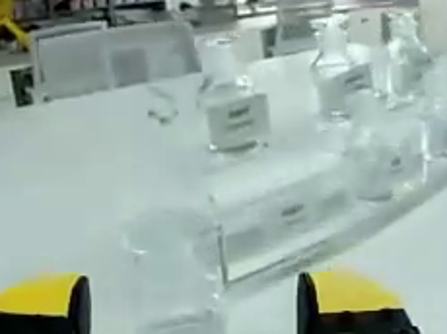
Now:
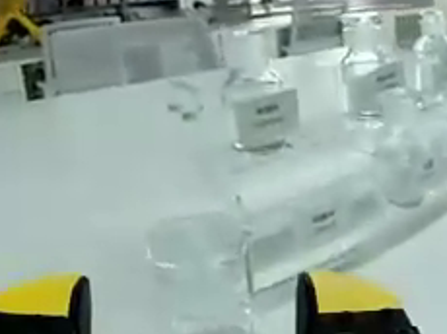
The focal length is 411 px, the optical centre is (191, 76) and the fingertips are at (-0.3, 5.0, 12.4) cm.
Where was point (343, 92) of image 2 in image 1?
[313, 94]
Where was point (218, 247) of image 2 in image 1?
[189, 237]
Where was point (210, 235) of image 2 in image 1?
[183, 228]
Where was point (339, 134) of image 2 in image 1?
[309, 135]
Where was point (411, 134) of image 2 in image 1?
[379, 135]
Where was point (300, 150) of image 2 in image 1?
[271, 150]
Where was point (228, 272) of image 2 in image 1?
[198, 260]
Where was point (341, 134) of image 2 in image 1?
[311, 135]
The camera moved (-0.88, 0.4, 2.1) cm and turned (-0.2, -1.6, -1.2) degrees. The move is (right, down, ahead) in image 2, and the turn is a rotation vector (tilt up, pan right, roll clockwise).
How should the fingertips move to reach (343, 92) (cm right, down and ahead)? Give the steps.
Match in image 1: (313, 94)
Lens distortion: too large to triangulate
Depth by eye ≈ 31.2 cm
Right of the camera ≈ 12.1 cm
Down from the camera ≈ 1.3 cm
Offset = (right, down, depth) - fingertips = (12.1, 1.3, 31.2) - (-0.3, 5.0, 12.4) = (12.4, -3.7, 18.8) cm
Would closing now pinch that exact spot? no
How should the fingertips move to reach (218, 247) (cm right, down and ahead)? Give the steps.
Match in image 1: (189, 237)
Lens distortion: too large to triangulate
Depth by eye ≈ 14.6 cm
Right of the camera ≈ 1.0 cm
Down from the camera ≈ 6.5 cm
Offset = (right, down, depth) - fingertips = (1.0, 6.5, 14.6) - (-0.3, 5.0, 12.4) = (1.3, 1.5, 2.2) cm
Would closing now pinch that exact spot? no
